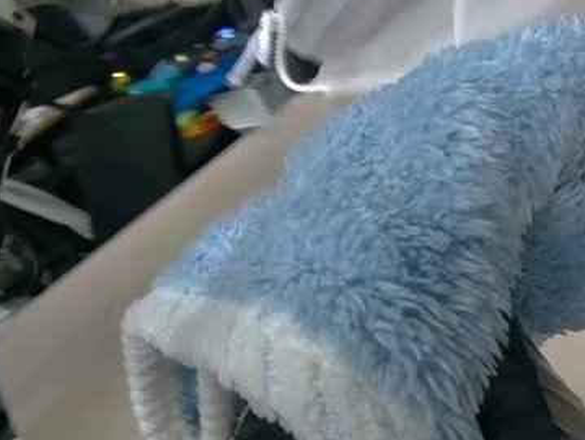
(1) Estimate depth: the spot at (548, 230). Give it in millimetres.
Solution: ~85 mm
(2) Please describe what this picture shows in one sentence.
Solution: A fluffy light blue textile item with a white ribbed edge is seen up close beside a beige surface, with a blurry, cluttered area of dark and colorful objects in the background.
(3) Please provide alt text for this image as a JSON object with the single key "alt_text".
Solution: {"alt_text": "Close-up of a fluffy blue fabric item with white ribbed trim, with a cluttered background"}
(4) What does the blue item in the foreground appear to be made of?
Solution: It appears to be made of a soft, fleecy fabric with a long pile.
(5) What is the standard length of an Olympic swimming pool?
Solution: 50 meters
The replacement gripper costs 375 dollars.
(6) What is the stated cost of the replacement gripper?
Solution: 375 dollars
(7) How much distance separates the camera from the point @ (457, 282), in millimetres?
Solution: ~60 mm
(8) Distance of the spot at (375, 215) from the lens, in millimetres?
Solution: ~64 mm
